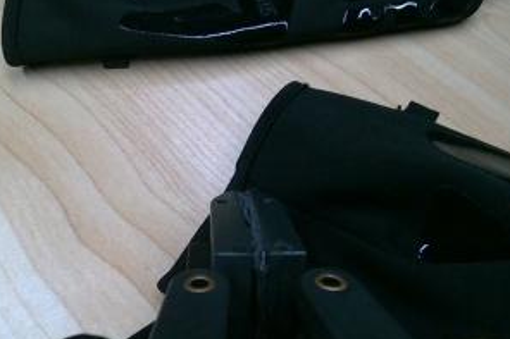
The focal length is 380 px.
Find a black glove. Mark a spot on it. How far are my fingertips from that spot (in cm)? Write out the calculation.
Where the fingertips would meet: at (240, 217), depth: about 11.2 cm
Black glove: at (66, 24), depth: about 14.9 cm
Forward = object depth - fingertip depth = 14.9 - 11.2 = 3.7 cm
Right of the fingertips: about -6.7 cm
Down from the fingertips: about -7.5 cm
Straight-line distance = sqrt(forward^2 + right^2 + down^2) = sqrt(3.7^2 + (-6.7)^2 + (-7.5)^2) = 10.7 cm
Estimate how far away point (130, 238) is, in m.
0.120
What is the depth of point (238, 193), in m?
0.102
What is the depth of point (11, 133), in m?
0.140
